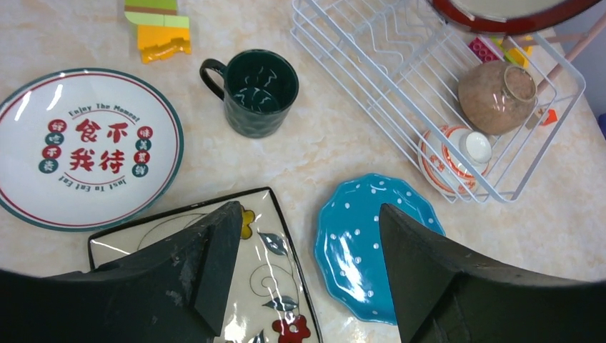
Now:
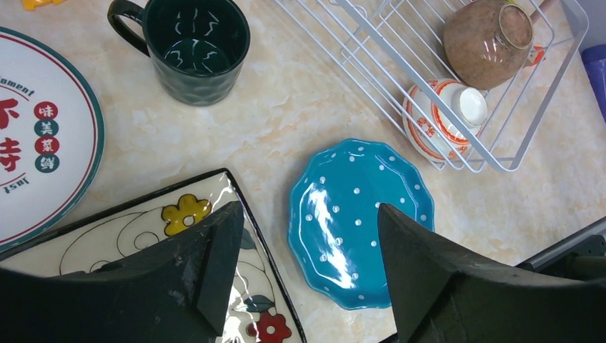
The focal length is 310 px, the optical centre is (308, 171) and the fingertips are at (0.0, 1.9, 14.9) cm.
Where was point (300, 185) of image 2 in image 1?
[328, 208]
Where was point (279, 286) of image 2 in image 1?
[303, 290]
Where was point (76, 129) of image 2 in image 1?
[163, 147]
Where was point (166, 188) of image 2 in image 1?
[221, 198]
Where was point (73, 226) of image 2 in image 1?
[151, 218]
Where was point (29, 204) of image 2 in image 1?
[124, 198]
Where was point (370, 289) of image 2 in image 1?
[382, 307]
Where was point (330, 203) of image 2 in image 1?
[352, 226]
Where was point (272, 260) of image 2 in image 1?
[300, 268]
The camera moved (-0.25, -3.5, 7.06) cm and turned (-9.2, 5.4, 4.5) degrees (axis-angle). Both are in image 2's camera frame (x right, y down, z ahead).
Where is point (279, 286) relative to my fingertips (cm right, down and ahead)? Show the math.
Same point in image 1: (303, 290)
Lens distortion: small
With the camera's turn undone = (303, 290) rotated by (9.2, -5.4, -4.5) degrees = (282, 237)
Shift in y = 237 − 286 = -49 px
Pixels from centre = 237 − 171 = 66 px
Depth = (focal length × move down − pixels from centre × move ahead) ÷ shift = (310 × (-3.5) − 66 × 7.06) ÷ (-49) = (-1085 − 465.96) ÷ (-49) = -1550.96 ÷ (-49) = 31.7 cm
Right of the camera = (x − centre x) × depth ÷ focal length = (279 − 308) × 31.7 ÷ 310 = -3.0 cm
Down from the camera = (y − centre y) × depth ÷ focal length = (286 − 171) × 31.7 ÷ 310 = 11.8 cm
From the fingertips = (right, down, depth) − fingertips = (-3.0, 11.8, 31.7) − (0.0, 1.9, 14.9) = (-3.0, 9.9, 16.8) cm
Would closing now pinch that exact spot? no
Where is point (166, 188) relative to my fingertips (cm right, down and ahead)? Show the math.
Same point in image 1: (221, 198)
Lens distortion: small
With the camera's turn undone = (221, 198) rotated by (9.2, -5.4, -4.5) degrees = (189, 156)
Shift in y = 156 − 188 = -32 px
Pixels from centre = 156 − 171 = -15 px
Depth = (focal length × move down − pixels from centre × move ahead) ÷ shift = (310 × (-3.5) − (-15) × 7.06) ÷ (-32) = (-1085 − (-105.9)) ÷ (-32) = -979.1 ÷ (-32) = 30.6 cm
Right of the camera = (x − centre x) × depth ÷ focal length = (166 − 308) × 30.6 ÷ 310 = -14.0 cm
Down from the camera = (y − centre y) × depth ÷ focal length = (188 − 171) × 30.6 ÷ 310 = 1.7 cm
From the fingertips = (right, down, depth) − fingertips = (-14.0, 1.7, 30.6) − (0.0, 1.9, 14.9) = (-14.0, -0.2, 15.7) cm
Would closing now pinch that exact spot? no
